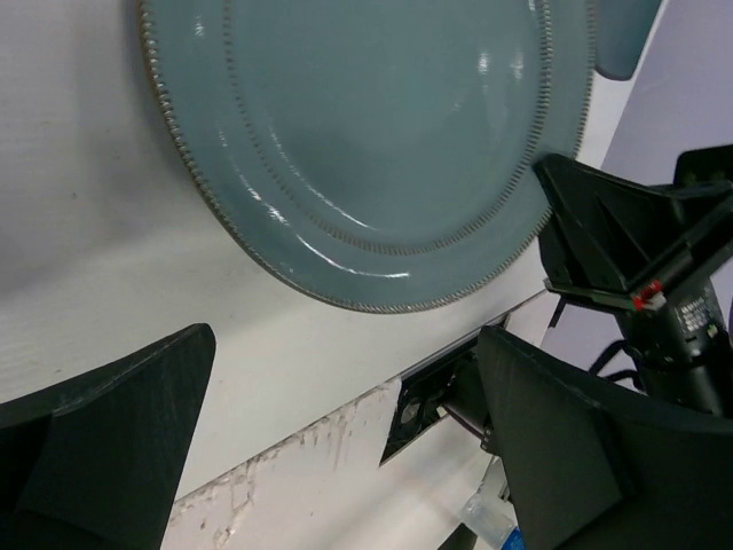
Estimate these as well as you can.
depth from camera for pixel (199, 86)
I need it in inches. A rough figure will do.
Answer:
6 in
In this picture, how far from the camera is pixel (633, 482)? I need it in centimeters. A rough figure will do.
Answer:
7 cm
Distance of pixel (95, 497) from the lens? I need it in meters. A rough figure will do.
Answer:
0.08 m
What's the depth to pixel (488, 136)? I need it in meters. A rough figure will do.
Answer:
0.23 m
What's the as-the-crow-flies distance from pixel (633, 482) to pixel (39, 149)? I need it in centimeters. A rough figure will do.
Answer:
17 cm
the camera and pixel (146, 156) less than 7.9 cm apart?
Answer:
No
